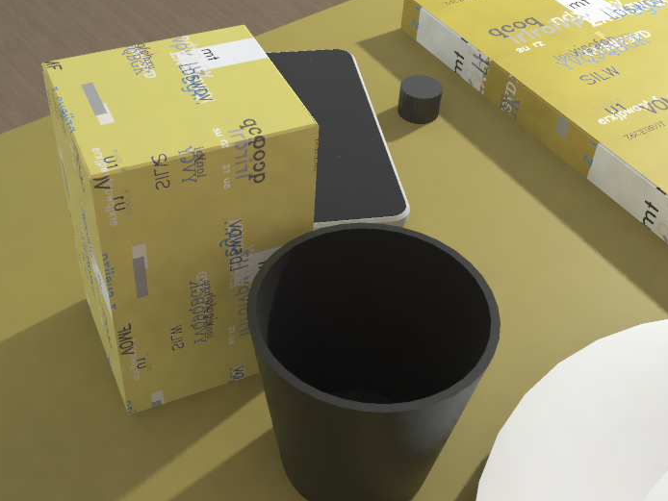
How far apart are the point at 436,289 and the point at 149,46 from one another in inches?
5.33

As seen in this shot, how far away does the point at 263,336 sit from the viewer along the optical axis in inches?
11.98

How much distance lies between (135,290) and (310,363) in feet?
0.250

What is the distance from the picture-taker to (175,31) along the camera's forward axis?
7.459 ft

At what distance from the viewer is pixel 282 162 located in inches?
11.96

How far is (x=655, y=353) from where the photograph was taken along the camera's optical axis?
0.380m

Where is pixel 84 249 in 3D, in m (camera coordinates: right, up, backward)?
(-0.096, 0.000, -0.349)

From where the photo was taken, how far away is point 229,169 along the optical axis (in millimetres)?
296

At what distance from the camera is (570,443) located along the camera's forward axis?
1.138ft

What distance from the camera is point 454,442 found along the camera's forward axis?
35.8 cm

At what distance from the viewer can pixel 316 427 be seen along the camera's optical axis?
0.284 metres

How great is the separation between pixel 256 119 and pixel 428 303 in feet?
0.303

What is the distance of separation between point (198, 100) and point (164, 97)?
1.2 cm

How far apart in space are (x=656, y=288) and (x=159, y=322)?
23.4 cm

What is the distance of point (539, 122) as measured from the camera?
499 mm

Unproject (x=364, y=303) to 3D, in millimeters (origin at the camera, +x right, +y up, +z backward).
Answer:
(11, -20, -343)

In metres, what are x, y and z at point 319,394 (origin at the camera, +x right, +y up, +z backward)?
(-0.004, -0.043, -0.270)
